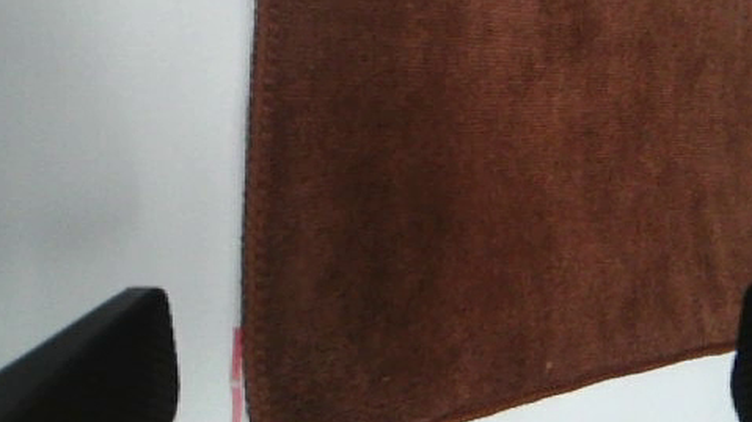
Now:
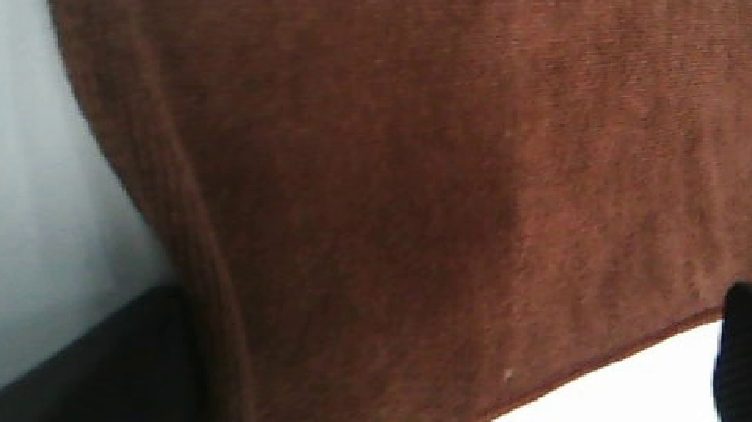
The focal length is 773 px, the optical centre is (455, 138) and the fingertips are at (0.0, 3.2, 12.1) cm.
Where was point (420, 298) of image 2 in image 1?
[486, 294]
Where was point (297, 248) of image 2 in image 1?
[404, 243]
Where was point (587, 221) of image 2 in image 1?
[612, 254]
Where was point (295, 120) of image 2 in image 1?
[406, 153]
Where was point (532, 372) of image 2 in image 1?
[568, 369]
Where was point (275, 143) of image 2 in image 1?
[393, 168]
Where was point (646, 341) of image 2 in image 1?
[660, 360]
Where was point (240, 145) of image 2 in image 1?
[371, 167]
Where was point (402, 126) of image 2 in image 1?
[476, 164]
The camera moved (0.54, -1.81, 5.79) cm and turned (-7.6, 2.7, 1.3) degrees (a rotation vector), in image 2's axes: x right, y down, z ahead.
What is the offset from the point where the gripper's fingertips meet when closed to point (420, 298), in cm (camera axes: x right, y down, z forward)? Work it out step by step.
In image 1: (486, 294)
Lens distortion: small
Corrected for the turn = (486, 294) rotated by (7.6, -2.7, -1.3) degrees = (452, 189)
Parallax in y = 189 - 298 = -109 px
Pixels from centre = 189 - 138 = 51 px
Depth = (focal length * move down - pixels from centre * move ahead) / parallax = (773 * (-1.81) - 51 * 5.79) / (-109) = (-1399.13 - 295.29) / (-109) = -1694.42 / (-109) = 15.5 cm
Right of the camera = (x - centre x) * depth / focal length = (420 - 455) * 15.5 / 773 = -0.7 cm
Down from the camera = (y - centre y) * depth / focal length = (298 - 138) * 15.5 / 773 = 3.2 cm
From the fingertips = (right, down, depth) - fingertips = (-0.7, 3.2, 15.5) - (0.0, 3.2, 12.1) = (-0.7, 0.0, 3.4) cm
Between the fingers? no
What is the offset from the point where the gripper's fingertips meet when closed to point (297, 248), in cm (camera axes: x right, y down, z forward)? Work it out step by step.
In image 1: (404, 243)
Lens distortion: small
Corrected for the turn = (404, 243) rotated by (7.6, -2.7, -1.3) degrees = (369, 142)
Parallax in y = 142 - 248 = -106 px
Pixels from centre = 142 - 138 = 4 px
Depth = (focal length * move down - pixels from centre * move ahead) / parallax = (773 * (-1.81) - 4 * 5.79) / (-106) = (-1399.13 - 23.16) / (-106) = -1422.29 / (-106) = 13.4 cm
Right of the camera = (x - centre x) * depth / focal length = (297 - 455) * 13.4 / 773 = -2.7 cm
Down from the camera = (y - centre y) * depth / focal length = (248 - 138) * 13.4 / 773 = 1.9 cm
From the fingertips = (right, down, depth) - fingertips = (-2.7, 1.9, 13.4) - (0.0, 3.2, 12.1) = (-2.7, -1.3, 1.3) cm
Between the fingers? no
